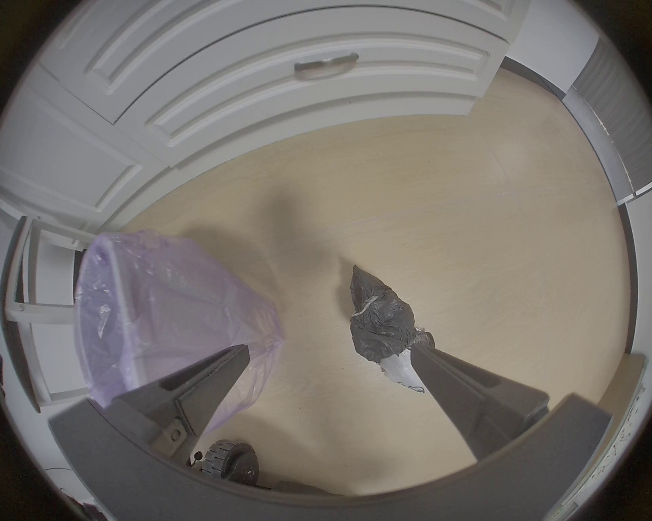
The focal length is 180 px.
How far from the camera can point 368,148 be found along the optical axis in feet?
1.104

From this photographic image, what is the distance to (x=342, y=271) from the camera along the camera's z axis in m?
0.306

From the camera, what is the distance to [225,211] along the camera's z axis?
0.358 metres

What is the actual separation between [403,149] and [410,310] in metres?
0.335

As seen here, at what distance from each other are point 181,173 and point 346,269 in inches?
19.02

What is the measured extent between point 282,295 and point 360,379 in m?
0.206

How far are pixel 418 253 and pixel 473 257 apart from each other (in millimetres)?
117

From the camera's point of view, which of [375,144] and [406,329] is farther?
[375,144]

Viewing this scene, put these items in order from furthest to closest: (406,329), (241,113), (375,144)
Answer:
1. (375,144)
2. (241,113)
3. (406,329)

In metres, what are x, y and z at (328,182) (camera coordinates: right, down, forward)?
(0.006, -0.157, 0.335)

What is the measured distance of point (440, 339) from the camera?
26.5 centimetres

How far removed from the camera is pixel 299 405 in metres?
0.277

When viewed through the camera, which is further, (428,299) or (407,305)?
(428,299)

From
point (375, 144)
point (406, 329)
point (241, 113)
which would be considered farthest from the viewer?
point (375, 144)

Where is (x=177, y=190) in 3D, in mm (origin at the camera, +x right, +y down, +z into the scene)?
(-430, -206, 394)

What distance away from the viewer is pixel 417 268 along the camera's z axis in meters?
0.290

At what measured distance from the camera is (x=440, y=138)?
321 millimetres

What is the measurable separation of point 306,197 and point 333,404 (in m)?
0.399

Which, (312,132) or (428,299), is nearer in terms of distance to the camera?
(428,299)

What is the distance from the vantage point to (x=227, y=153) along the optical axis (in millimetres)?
353

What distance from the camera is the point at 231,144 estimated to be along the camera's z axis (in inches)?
12.93

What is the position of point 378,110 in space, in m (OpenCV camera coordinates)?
(0.120, -0.345, 0.318)

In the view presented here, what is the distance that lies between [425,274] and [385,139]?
304mm
